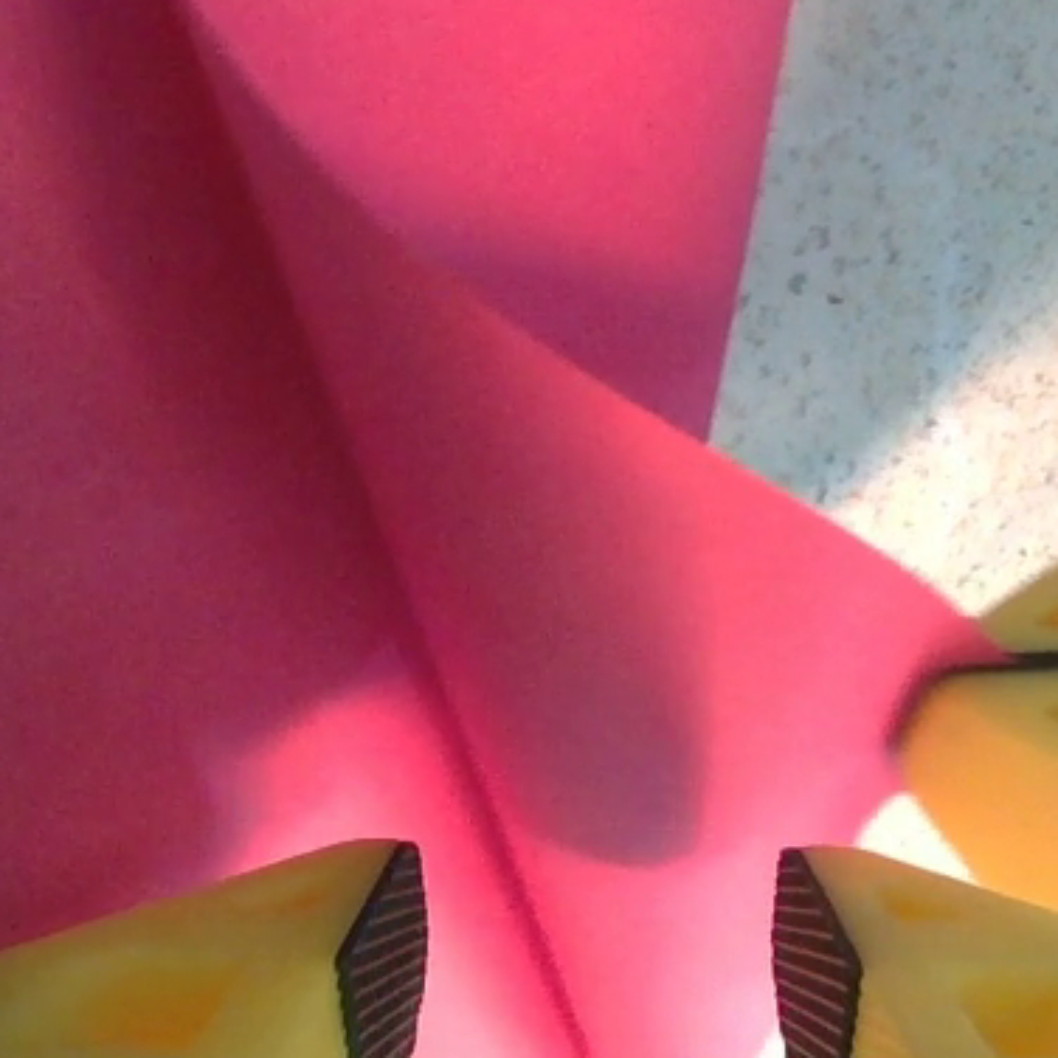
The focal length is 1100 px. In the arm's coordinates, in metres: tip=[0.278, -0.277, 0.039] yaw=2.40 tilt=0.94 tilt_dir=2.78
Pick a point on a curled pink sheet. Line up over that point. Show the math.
Curled pink sheet: pixel (299, 519)
Where the gripper would land: (383, 801)
Gap right in the image: about -0.009 m
Gap up in the image: about 0.030 m
Image right, in the arm's axes = (cos(yaw), sin(yaw)) = (cos(2.40), sin(2.40)) = (-0.737, 0.675)
Image up, in the arm's axes = (-sin(yaw), cos(yaw)) = (-0.675, -0.737)
Move = gap right * image right + gap up * image up = -0.009 * (-0.737, 0.675) + 0.030 * (-0.675, -0.737) = (-0.014, -0.028) m
Goal = tip + move = (0.278, -0.277) + (-0.014, -0.028) = (0.264, -0.305) m
Distance to move = sqrt((-0.014)^2 + (-0.028)^2) = 0.031 m
Lined up already (within 0.02 m)? 0.031 >= 0.02, so no
